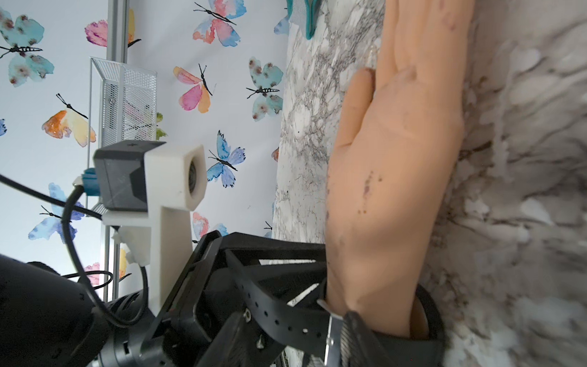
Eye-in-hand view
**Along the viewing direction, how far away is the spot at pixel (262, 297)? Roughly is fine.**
11 cm.

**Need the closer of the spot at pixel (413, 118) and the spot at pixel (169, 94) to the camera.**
The spot at pixel (413, 118).

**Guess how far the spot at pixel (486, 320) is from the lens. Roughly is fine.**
9 cm.

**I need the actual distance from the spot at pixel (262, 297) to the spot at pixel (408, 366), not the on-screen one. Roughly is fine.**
7 cm.

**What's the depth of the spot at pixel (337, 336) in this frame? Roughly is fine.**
10 cm.

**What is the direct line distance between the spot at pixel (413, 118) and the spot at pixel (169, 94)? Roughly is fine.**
66 cm.

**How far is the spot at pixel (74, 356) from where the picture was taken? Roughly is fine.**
13 cm.

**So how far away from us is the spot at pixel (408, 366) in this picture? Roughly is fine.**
10 cm.

